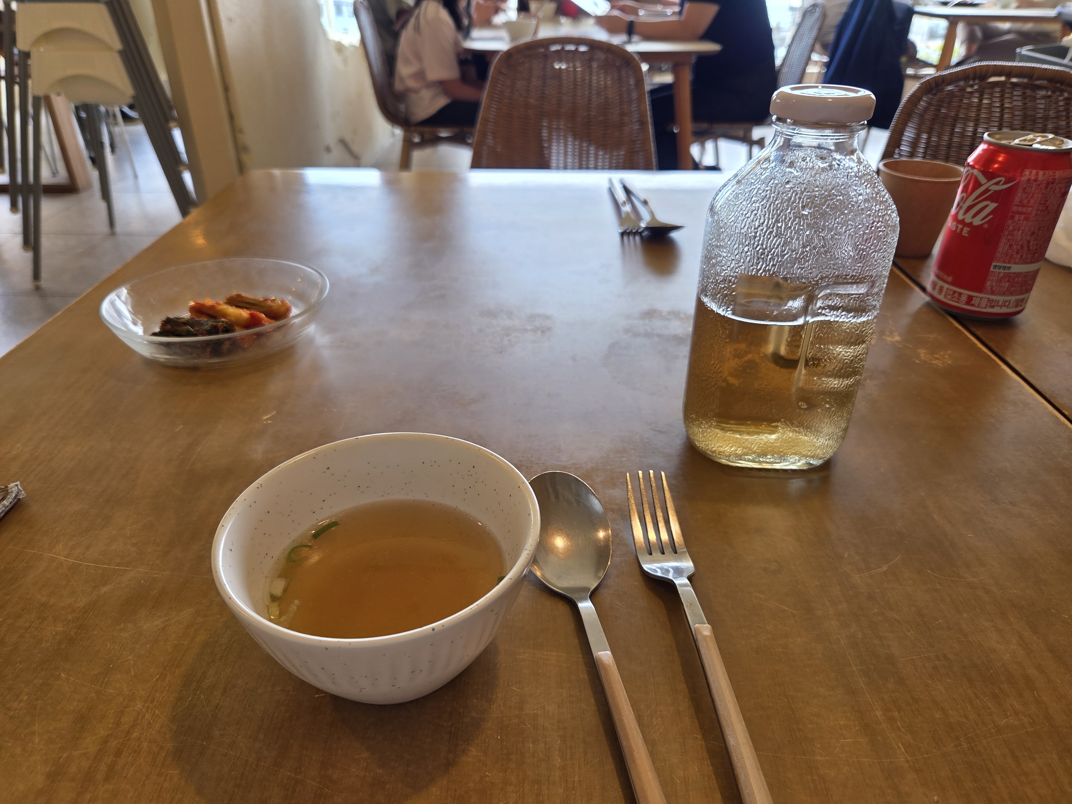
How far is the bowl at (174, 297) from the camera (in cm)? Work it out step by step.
Edge pixels: (102, 320), (328, 291)
Physical span ≈ 16.0 cm
Span in the image = √((328 − 102)² + (320 − 291)²) = 228 px
Focal length ≈ 710 px
Depth = focal length × physical span / span in the image = 710 × 16.0 / 228 = 49.8 cm
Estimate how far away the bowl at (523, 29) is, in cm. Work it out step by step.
Edge pixels: (504, 28), (538, 20)
Physical span ≈ 11.2 cm
Span in the image = √((538 − 504)² + (28 − 20)²) = 35 px
Depth = focal length × physical span / span in the image = 710 × 11.2 / 35 = 227.2 cm
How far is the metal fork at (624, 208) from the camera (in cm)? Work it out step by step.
Edge pixels: (616, 177), (629, 233)
Physical span ≈ 6.0 cm
Span in the image = √((629 − 616)² + (233 − 177)²) = 57 px
Depth = focal length × physical span / span in the image = 710 × 6.0 / 57 = 74.7 cm
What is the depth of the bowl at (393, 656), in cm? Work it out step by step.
Edge pixels: (211, 550), (535, 550)
Physical span ≈ 12.1 cm
Span in the image = 535 − 211 = 324 px
Depth = focal length × physical span / span in the image = 710 × 12.1 / 324 = 26.5 cm
